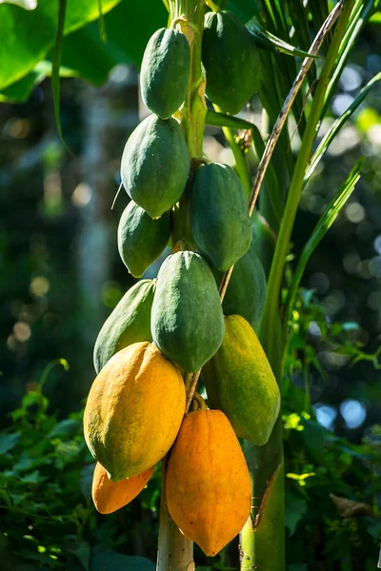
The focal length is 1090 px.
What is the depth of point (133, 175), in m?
1.490
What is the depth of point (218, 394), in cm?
153.4
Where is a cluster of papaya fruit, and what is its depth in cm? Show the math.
Pixel: (183, 311)
Edges: (183, 532), (210, 14)
Size in pixels = √((210 − 183)² + (532 − 14)²) = 519 px
Real size ≈ 70.1 cm
Distance = focal length × real size / size in pixels = 1090 × 70.1 / 519 = 147.2 cm
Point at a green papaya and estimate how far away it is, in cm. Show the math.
Pixel: (243, 383)
Edges: (228, 316), (258, 445)
Size in pixels = √((258 − 228)² + (445 − 316)²) = 132 px
Real size ≈ 18.6 cm
Distance = focal length × real size / size in pixels = 1090 × 18.6 / 132 = 153.6 cm
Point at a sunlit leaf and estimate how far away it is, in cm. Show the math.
Pixel: (320, 233)
Edges: (284, 334), (362, 157)
Size in pixels = √((362 − 284)² + (334 − 157)²) = 193 px
Real size ≈ 31.6 cm
Distance = focal length × real size / size in pixels = 1090 × 31.6 / 193 = 178.5 cm
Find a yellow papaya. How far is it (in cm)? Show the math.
Pixel: (208, 481)
Edges: (204, 410), (213, 555)
Size in pixels = √((213 − 204)² + (555 − 410)²) = 145 px
Real size ≈ 19.2 cm
Distance = focal length × real size / size in pixels = 1090 × 19.2 / 145 = 144.3 cm
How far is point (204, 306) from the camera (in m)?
1.426
